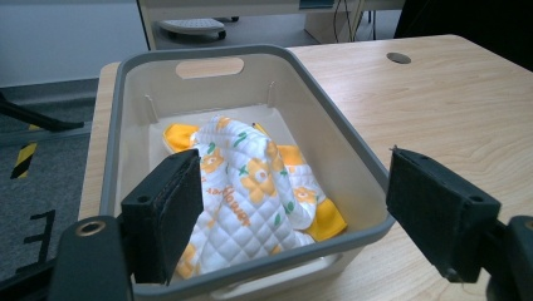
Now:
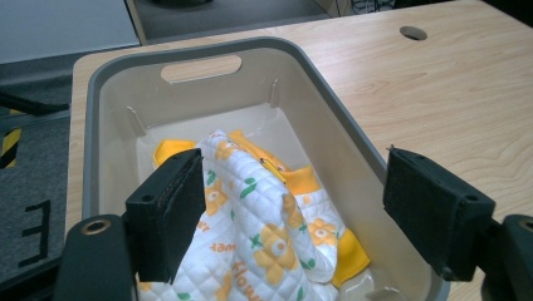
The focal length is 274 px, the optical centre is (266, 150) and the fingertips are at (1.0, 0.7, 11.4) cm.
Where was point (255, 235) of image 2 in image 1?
[243, 166]
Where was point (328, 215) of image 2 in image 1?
[311, 186]
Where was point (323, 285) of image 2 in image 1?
[302, 233]
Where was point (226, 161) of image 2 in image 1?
[225, 128]
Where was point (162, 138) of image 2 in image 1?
[172, 122]
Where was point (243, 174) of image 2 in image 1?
[237, 132]
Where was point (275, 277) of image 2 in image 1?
[257, 198]
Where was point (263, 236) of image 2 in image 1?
[249, 167]
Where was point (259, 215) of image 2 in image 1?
[247, 153]
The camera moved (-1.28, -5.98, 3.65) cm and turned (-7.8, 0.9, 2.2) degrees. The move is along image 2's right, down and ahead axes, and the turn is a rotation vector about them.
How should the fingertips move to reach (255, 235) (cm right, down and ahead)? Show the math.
Same point in image 1: (243, 166)
Lens distortion: small
With the camera's turn undone = (243, 166) rotated by (7.8, -0.9, -2.2) degrees = (239, 130)
Parallax in y = 130 − 235 = -105 px
Pixels from centre = 130 − 150 = -20 px
Depth = (focal length × move down − pixels from centre × move ahead) / parallax = (274 × (-5.98) − (-20) × 3.65) / (-105) = (-1638.52 − (-73)) / (-105) = -1565.52 / (-105) = 14.9 cm
Right of the camera = (x − centre x) × depth / focal length = (255 − 266) × 14.9 / 274 = -0.6 cm
Down from the camera = (y − centre y) × depth / focal length = (235 − 150) × 14.9 / 274 = 4.6 cm
From the fingertips = (right, down, depth) − fingertips = (-0.6, 4.6, 14.9) − (1.0, 0.7, 11.4) = (-1.6, 3.9, 3.5) cm
Would closing now pinch that exact spot? no
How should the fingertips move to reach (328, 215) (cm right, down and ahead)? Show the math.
Same point in image 1: (311, 186)
Lens distortion: small
With the camera's turn undone = (311, 186) rotated by (7.8, -0.9, -2.2) degrees = (307, 147)
Parallax in y = 147 − 215 = -68 px
Pixels from centre = 147 − 150 = -3 px
Depth = (focal length × move down − pixels from centre × move ahead) / parallax = (274 × (-5.98) − (-3) × 3.65) / (-68) = (-1638.52 − (-10.95)) / (-68) = -1627.57 / (-68) = 23.9 cm
Right of the camera = (x − centre x) × depth / focal length = (328 − 266) × 23.9 / 274 = 5.4 cm
Down from the camera = (y − centre y) × depth / focal length = (215 − 150) × 23.9 / 274 = 5.7 cm
From the fingertips = (right, down, depth) − fingertips = (5.4, 5.7, 23.9) − (1.0, 0.7, 11.4) = (4.4, 5.0, 12.5) cm
Would closing now pinch that exact spot? no
